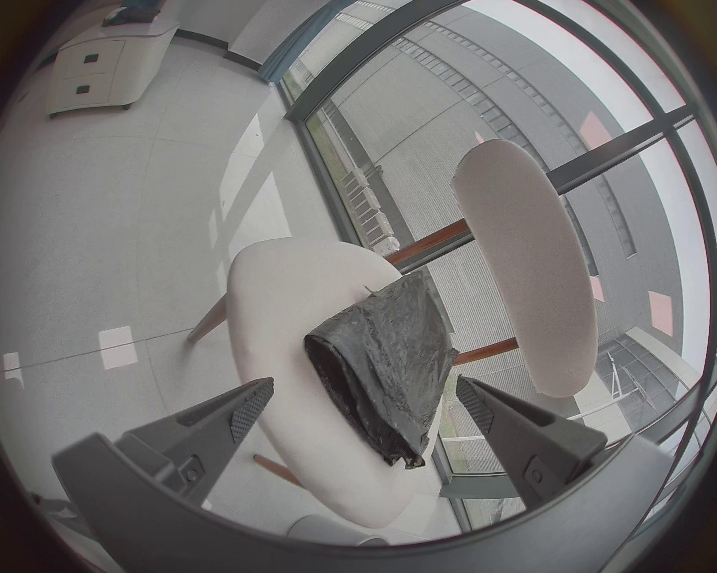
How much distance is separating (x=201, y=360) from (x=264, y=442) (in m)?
0.272

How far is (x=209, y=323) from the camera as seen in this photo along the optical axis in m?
0.264

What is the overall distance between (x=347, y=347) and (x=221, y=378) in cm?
45.3

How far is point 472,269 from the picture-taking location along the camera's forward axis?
0.680m

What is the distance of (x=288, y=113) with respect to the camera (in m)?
1.060

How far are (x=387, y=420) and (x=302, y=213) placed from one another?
2.899ft

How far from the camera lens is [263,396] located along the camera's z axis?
0.088 metres

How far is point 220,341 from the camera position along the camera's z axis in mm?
432

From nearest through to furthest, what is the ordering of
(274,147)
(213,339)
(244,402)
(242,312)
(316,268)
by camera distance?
(244,402)
(242,312)
(316,268)
(213,339)
(274,147)

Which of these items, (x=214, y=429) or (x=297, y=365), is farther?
(x=297, y=365)

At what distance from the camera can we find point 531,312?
245 millimetres

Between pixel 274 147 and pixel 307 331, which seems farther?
pixel 274 147

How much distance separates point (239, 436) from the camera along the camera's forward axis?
0.061 m

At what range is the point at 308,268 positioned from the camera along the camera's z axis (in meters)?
0.198

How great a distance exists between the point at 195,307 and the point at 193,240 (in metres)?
0.203

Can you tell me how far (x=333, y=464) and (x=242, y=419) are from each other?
0.115 metres

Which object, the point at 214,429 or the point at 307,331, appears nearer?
the point at 214,429

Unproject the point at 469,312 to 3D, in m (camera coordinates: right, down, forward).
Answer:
(0.446, 0.106, 0.708)

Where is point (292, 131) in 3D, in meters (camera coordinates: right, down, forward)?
(-0.437, -1.040, 1.063)

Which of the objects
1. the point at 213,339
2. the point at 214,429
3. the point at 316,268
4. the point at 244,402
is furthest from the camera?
the point at 213,339

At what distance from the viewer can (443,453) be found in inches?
32.53

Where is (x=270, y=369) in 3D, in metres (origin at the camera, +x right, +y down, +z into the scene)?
(-0.064, 0.062, 0.129)

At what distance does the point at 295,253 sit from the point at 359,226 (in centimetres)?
79.1
